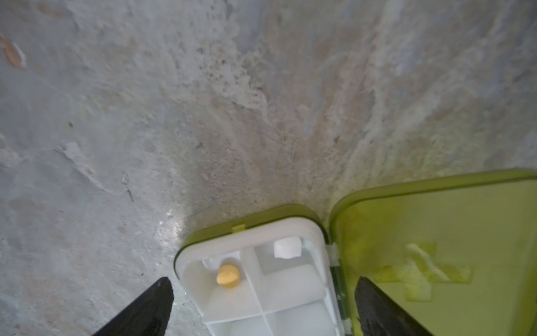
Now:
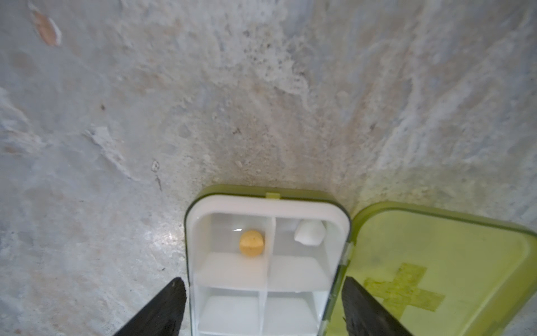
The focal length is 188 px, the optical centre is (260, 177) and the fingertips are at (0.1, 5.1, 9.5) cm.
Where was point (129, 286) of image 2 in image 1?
[112, 289]
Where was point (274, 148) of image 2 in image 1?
[238, 162]
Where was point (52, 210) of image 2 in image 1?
[35, 219]
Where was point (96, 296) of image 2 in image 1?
[83, 297]
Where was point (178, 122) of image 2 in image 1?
[142, 138]
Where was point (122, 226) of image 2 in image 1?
[100, 234]
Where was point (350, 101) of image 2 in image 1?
[311, 114]
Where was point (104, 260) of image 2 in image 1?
[87, 265]
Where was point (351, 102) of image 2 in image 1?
[312, 116]
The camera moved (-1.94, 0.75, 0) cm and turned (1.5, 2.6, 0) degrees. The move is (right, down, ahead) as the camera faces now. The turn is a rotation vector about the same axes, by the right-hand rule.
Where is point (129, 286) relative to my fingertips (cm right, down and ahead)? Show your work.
In image 1: (112, 289)
Lens distortion: small
Without the rotation = (112, 289) rotated by (-1.5, -2.6, 0) degrees = (95, 300)
Parallax in x = 95 - 129 = -34 px
Pixels from centre = 95 - 260 = -165 px
Depth = (focal length * move right - pixels from centre * move ahead) / parallax = (188 * (-1.94) - (-165) * 0) / (-34) = (-364.72 - 0) / (-34) = -364.72 / (-34) = 10.7 cm
Right of the camera ≈ -7.4 cm
Down from the camera ≈ 5.7 cm
Offset = (right, down, depth) - fingertips = (-7.4, 5.7, 10.7) - (0.1, 5.1, 9.5) = (-7.5, 0.6, 1.2) cm
Is that point where the fingertips would close? no
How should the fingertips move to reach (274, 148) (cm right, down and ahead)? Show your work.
In image 1: (238, 162)
Lens distortion: small
Without the rotation = (238, 162) rotated by (-1.5, -2.6, 0) degrees = (229, 167)
Parallax in x = 229 - 274 = -45 px
Pixels from centre = 229 - 260 = -31 px
Depth = (focal length * move right - pixels from centre * move ahead) / parallax = (188 * (-1.94) - (-31) * 0) / (-45) = (-364.72 - 0) / (-45) = -364.72 / (-45) = 8.1 cm
Right of the camera = (x - centre x) * depth / focal length = (274 - 260) * 8.1 / 188 = 0.6 cm
Down from the camera = (y - centre y) * depth / focal length = (148 - 177) * 8.1 / 188 = -1.2 cm
Offset = (right, down, depth) - fingertips = (0.6, -1.2, 8.1) - (0.1, 5.1, 9.5) = (0.5, -6.3, -1.4) cm
Is that point where the fingertips would close? no
